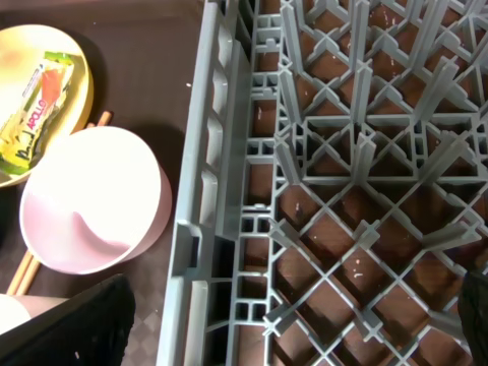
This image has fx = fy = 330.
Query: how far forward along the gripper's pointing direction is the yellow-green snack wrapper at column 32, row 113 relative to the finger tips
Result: around 25.3 centimetres
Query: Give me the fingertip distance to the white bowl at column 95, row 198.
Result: around 27.2 centimetres
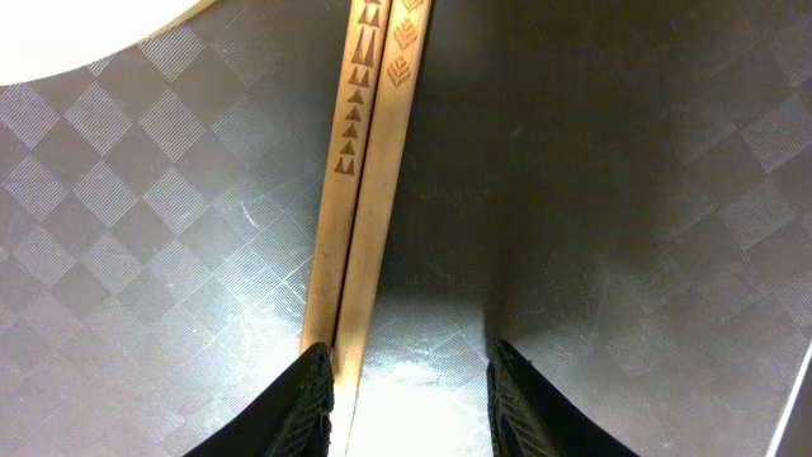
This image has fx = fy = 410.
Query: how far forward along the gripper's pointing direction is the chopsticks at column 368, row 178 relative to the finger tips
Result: around 1.6 centimetres
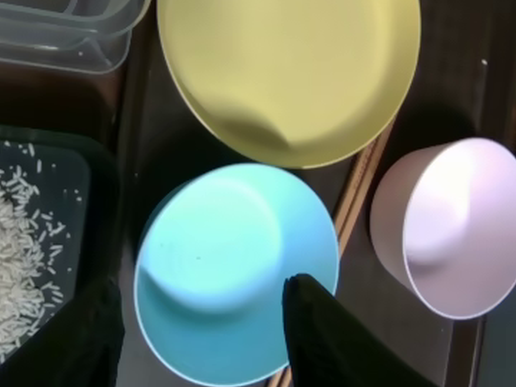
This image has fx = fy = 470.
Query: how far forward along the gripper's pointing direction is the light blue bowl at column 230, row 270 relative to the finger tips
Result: around 15.4 centimetres
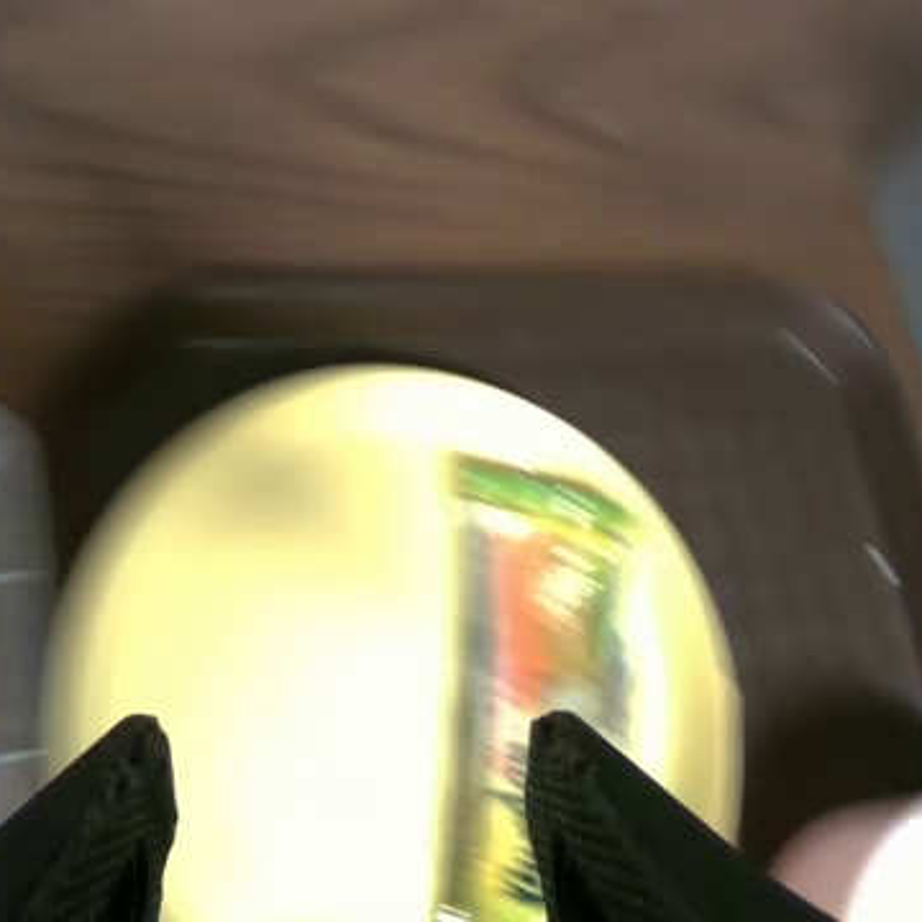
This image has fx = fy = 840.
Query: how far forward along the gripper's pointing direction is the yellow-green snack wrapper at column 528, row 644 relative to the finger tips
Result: around 12.1 centimetres
